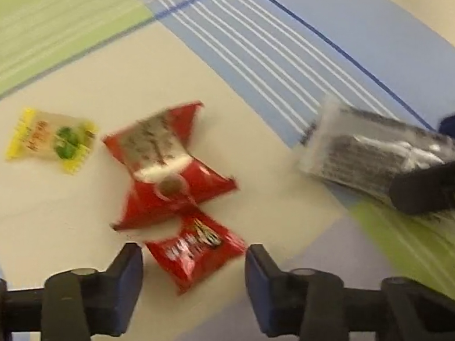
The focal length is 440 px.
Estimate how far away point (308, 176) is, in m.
0.198
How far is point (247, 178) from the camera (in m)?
0.200
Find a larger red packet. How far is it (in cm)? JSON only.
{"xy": [165, 169], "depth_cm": 16.9}
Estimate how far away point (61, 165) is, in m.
0.210
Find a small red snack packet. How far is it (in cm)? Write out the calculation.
Position in the image: (196, 246)
Edge pixels: (182, 225), (214, 272)
Size in the image = sqrt((214 - 182)^2 + (272 - 225)^2) = 57 px
Real size ≈ 2.3 cm
Distance = focal length * real size / size in the image = 440 * 2.3 / 57 = 17.8 cm
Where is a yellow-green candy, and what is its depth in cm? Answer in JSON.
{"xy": [52, 140], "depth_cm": 21.0}
